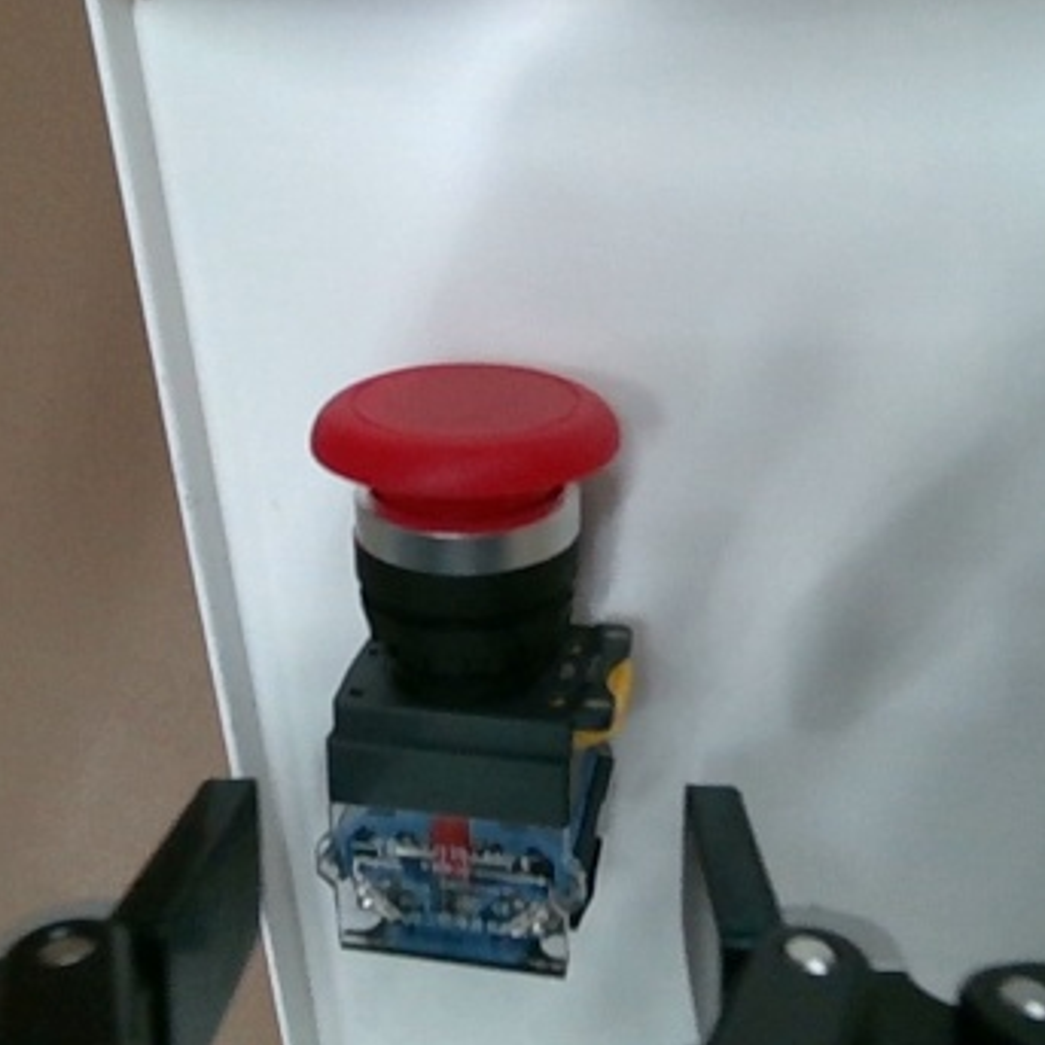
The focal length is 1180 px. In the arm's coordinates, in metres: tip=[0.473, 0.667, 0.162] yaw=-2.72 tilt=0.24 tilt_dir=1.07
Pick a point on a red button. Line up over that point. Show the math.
Red button: at (464, 613)
Spot straight below the gripper: (509, 771)
Offset right in the picture ≈ -0.007 m
Offset up in the picture ≈ 0.025 m
Picture right, in the arm's axes = (cos(yaw), sin(yaw)) = (cos(-2.72), sin(-2.72)) = (-0.912, -0.409)
Picture up, in the arm's axes = (-sin(yaw), cos(yaw)) = (0.409, -0.912)
Move = offset right · picture right + offset up · picture up = -0.007 · (-0.912, -0.409) + 0.025 · (0.409, -0.912) = (0.017, -0.020) m
New position = tip + move = (0.473, 0.667) + (0.017, -0.020) = (0.490, 0.647) m
Distance to move = √(0.017² + (-0.020)²) = 0.026 m
Lined up to begin with (within 0.02 m)? 0.026 ≥ 0.02, so no
